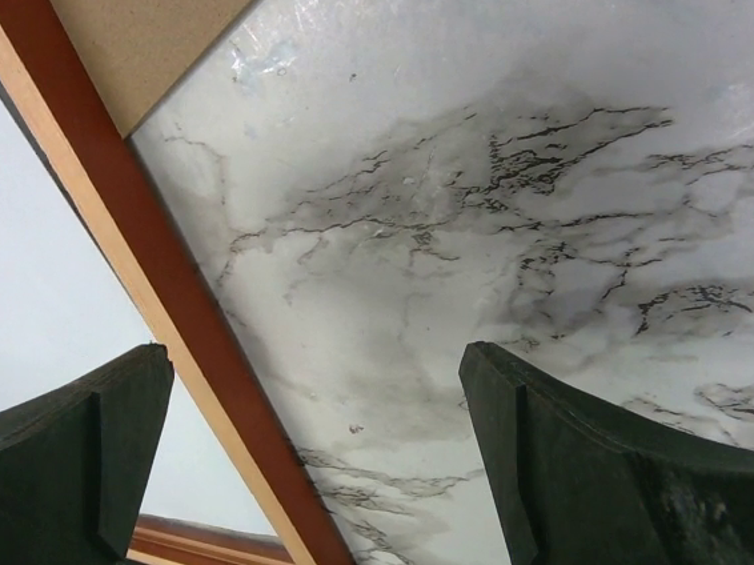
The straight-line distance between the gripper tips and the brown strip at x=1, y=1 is 13 cm.
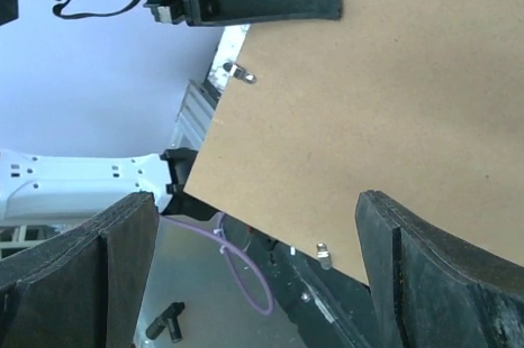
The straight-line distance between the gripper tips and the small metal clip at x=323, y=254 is 16 cm.
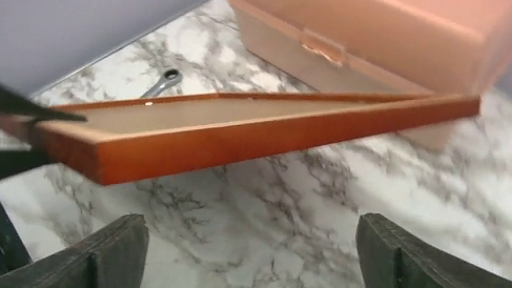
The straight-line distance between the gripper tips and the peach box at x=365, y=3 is 44 cm.
